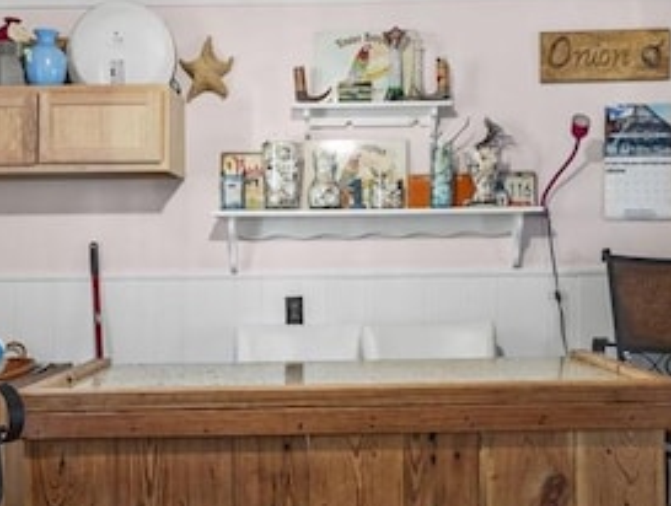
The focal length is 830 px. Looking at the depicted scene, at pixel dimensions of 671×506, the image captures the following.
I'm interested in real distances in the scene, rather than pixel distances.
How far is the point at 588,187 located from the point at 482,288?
640mm

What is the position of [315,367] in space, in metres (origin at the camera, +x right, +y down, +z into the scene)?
(-0.05, 0.30, 2.20)

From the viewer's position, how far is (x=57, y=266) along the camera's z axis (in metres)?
3.70

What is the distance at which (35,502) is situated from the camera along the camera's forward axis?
1.92 meters

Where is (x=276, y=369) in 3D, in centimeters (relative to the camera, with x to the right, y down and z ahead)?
(-15, 31, 216)

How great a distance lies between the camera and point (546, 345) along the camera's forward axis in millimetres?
3593

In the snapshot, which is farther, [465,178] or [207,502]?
[465,178]

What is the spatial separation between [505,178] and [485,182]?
0.10m

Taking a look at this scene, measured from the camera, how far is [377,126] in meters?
3.63

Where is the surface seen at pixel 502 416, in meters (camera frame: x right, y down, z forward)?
(0.39, 0.38, 1.89)

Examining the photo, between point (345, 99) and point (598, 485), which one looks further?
point (345, 99)

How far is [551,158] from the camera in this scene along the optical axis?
3.60 m

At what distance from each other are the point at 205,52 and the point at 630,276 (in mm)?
2007

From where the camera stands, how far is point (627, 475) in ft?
6.26

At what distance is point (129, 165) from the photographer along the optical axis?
3.33 m

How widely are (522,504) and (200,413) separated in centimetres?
77

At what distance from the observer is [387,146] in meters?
3.59

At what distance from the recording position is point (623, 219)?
11.8 ft

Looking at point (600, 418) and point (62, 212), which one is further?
point (62, 212)

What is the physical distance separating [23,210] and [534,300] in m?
2.28

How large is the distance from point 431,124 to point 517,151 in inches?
15.6
